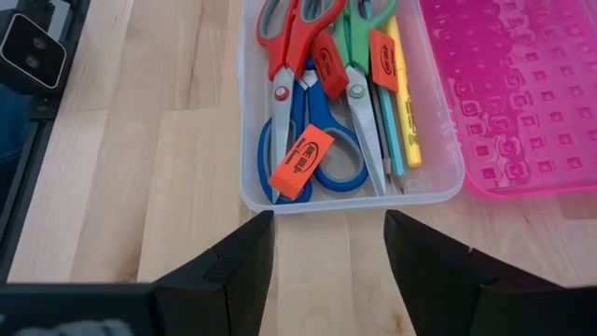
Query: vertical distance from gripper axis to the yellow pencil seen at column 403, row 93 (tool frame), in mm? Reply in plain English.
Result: Approximately 30 mm up.
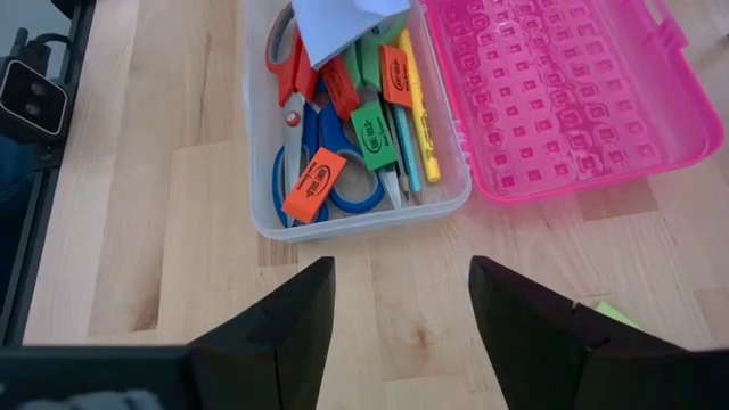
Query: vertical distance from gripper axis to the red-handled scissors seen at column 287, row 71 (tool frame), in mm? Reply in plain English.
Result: Approximately 54 mm up.
